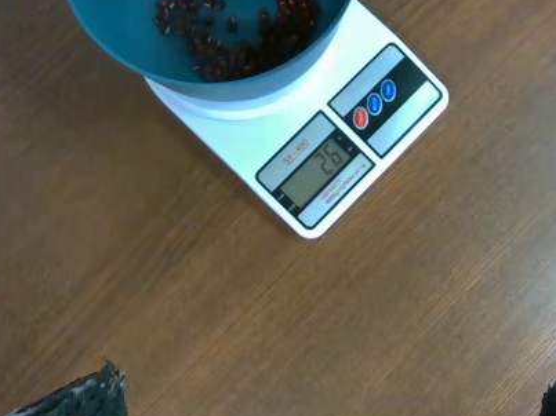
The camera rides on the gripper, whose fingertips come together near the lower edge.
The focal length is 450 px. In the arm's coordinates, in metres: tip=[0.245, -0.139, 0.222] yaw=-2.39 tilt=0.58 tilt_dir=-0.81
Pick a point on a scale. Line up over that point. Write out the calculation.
Scale: pixel (309, 139)
Where the gripper would land: (339, 328)
Offset right in the image ~ -0.023 m
Offset up in the image ~ 0.134 m
Image right, in the arm's axes = (cos(yaw), sin(yaw)) = (cos(-2.39), sin(-2.39)) = (-0.731, -0.683)
Image up, in the arm's axes = (-sin(yaw), cos(yaw)) = (0.683, -0.731)
Move = offset right * image right + offset up * image up = -0.023 * (-0.731, -0.683) + 0.134 * (0.683, -0.731) = (0.108, -0.082) m
Target = tip + move = (0.245, -0.139) + (0.108, -0.082) = (0.353, -0.221) m
Distance to move = sqrt(0.108**2 + (-0.082)**2) = 0.136 m
Lined up already (within 0.02 m)? 0.136 >= 0.02, so no
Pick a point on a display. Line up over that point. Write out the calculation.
Display: pixel (329, 159)
Where the gripper would land: (339, 328)
Offset right in the image ~ -0.009 m
Offset up in the image ~ 0.121 m
Image right, in the arm's axes = (cos(yaw), sin(yaw)) = (cos(-2.39), sin(-2.39)) = (-0.731, -0.683)
Image up, in the arm's axes = (-sin(yaw), cos(yaw)) = (0.683, -0.731)
Move = offset right * image right + offset up * image up = -0.009 * (-0.731, -0.683) + 0.121 * (0.683, -0.731) = (0.089, -0.082) m
Target = tip + move = (0.245, -0.139) + (0.089, -0.082) = (0.334, -0.221) m
Distance to move = sqrt(0.089**2 + (-0.082)**2) = 0.121 m
Lined up already (within 0.02 m)? 0.121 >= 0.02, so no
